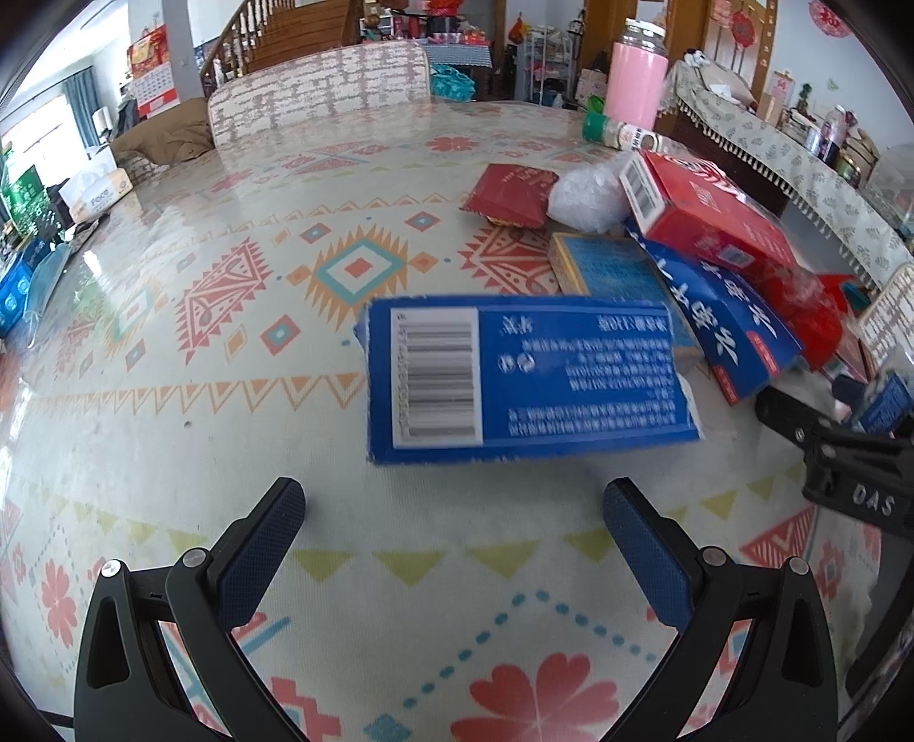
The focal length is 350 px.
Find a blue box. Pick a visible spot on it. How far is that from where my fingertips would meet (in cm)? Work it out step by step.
Where the fingertips would meet: at (454, 471), depth: about 13.1 cm
Blue box: at (468, 377), depth: about 9.5 cm
Ahead = object depth - fingertip depth = 9.5 - 13.1 = -3.6 cm
Right of the fingertips: about 0.4 cm
Down from the fingertips: about -3.5 cm
Straight-line distance = sqrt(ahead^2 + right^2 + down^2) = sqrt((-3.6)^2 + 0.4^2 + (-3.5)^2) = 5.0 cm
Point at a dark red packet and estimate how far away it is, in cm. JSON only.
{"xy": [509, 194], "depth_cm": 17.5}
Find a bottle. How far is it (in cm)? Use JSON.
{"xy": [629, 107], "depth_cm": 29.1}
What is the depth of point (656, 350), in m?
0.096
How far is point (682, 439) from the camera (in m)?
0.093
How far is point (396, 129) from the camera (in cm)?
34.0
